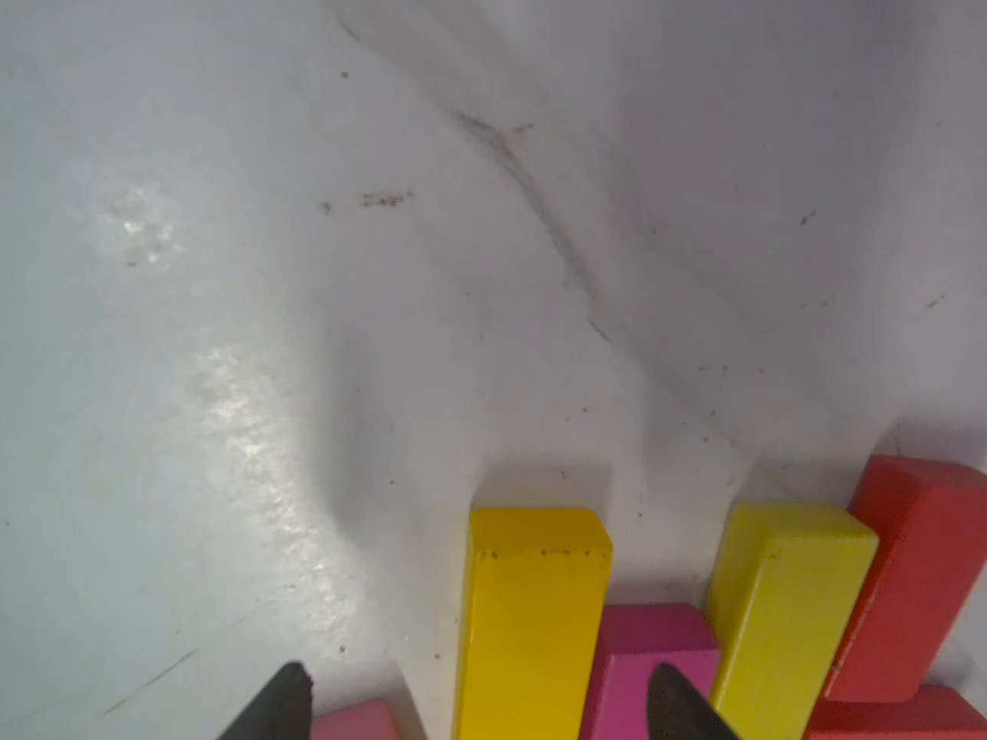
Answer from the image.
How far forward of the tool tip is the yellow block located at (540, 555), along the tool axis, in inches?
Approximately 0.7 in.
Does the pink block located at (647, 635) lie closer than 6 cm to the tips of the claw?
Yes.
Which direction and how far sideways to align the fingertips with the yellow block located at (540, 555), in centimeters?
Right: 1.1 cm.
